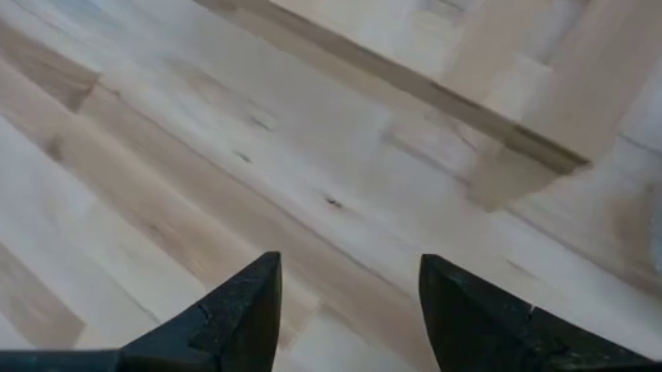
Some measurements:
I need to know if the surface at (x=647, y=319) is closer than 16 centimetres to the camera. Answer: nope
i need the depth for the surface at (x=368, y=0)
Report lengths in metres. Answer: Roughly 0.110 metres.
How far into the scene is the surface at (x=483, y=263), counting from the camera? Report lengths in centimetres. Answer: Roughly 25.5 centimetres.
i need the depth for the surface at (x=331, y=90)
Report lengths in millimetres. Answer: Roughly 294 millimetres from the viewpoint.
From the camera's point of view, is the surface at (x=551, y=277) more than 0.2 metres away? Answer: yep
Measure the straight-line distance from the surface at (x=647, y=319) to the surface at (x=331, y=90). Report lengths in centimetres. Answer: I'd say 23.5 centimetres.
